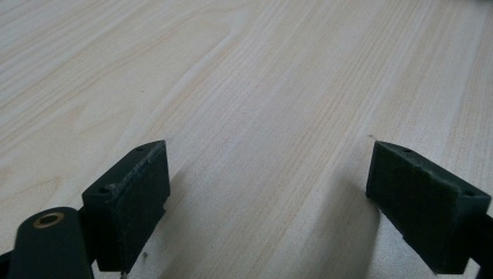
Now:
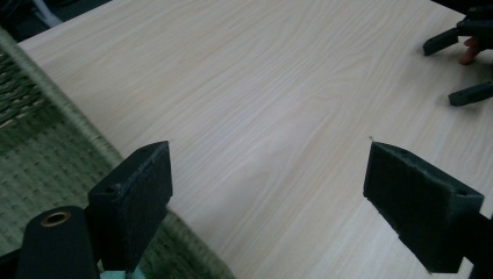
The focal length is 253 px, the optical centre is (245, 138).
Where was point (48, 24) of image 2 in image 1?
out of view
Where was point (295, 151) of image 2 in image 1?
[142, 121]
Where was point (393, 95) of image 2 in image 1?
out of view
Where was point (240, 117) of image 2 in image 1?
[33, 67]
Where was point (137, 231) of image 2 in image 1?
on the gripper
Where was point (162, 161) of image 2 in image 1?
on the gripper
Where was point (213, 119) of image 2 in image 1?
out of view
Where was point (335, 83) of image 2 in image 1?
out of view
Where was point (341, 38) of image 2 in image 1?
out of view
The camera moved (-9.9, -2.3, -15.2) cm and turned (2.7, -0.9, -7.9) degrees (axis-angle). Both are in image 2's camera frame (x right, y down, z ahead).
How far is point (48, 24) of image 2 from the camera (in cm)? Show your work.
Match in image 1: out of view, so can't triangulate
Depth ≈ 132.9 cm
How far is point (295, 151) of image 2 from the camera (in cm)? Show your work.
Match in image 1: (142, 121)
Lens distortion: small
Without the rotation = (142, 121) rotated by (-2.7, 0.9, 7.9) degrees = (149, 119)
Shift in x = 149 − 295 = -146 px
Pixels from centre = 149 − 245 = -96 px
Depth = (focal length × move right − pixels from centre × move ahead) / shift = (253 × (-9.9) − (-96) × (-15.2)) / (-146) = (-2504.7 − 1459.2) / (-146) = -3963.9 / (-146) = 27.2 cm
